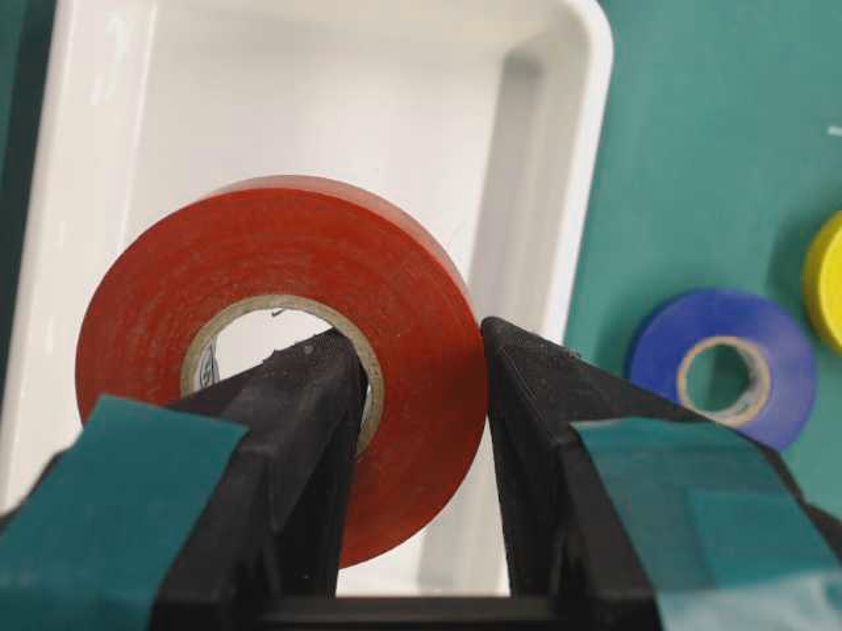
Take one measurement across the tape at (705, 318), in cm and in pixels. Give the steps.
Physical size ≈ 7.5 cm
Edge pixels: (650, 318), (815, 394)
Apparent size = √((815 − 650)² + (394 − 318)²) = 182 px
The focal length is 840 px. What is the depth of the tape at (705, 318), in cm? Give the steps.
Depth = focal length × physical size / apparent size = 840 × 7.5 / 182 = 34.6 cm
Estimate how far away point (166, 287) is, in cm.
14.1
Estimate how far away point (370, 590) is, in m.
0.386
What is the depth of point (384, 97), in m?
0.368
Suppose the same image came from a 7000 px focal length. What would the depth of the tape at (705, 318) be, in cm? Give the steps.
Depth = focal length × physical size / apparent size = 7000 × 7.5 / 182 = 288.5 cm
